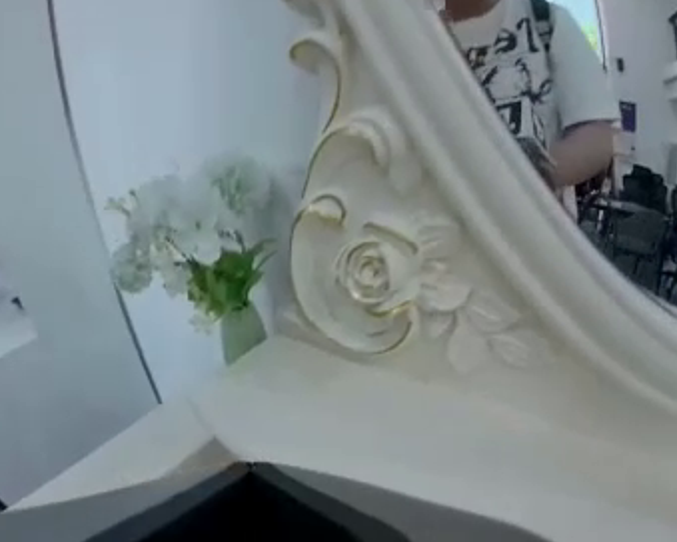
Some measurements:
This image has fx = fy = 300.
Operator: What's the range from the camera to the spot at (408, 179), in inches? A rough figure will do. Reply in plain English.
Robot: Looks like 8 inches.
Operator: depth check: the spot at (0, 295) vs the spot at (378, 131), which is farther
Reply in plain English.
Robot: The spot at (0, 295) is further.
Operator: Which of the spot at (254, 223) and the spot at (54, 451) is the camera farther from? Reply in plain English.
Robot: I'd go with the spot at (54, 451).
Operator: Estimate the camera's range to the spot at (178, 157). (Unit: inches) A rough figure will do. Reply in plain English.
Robot: Somewhere near 15 inches.
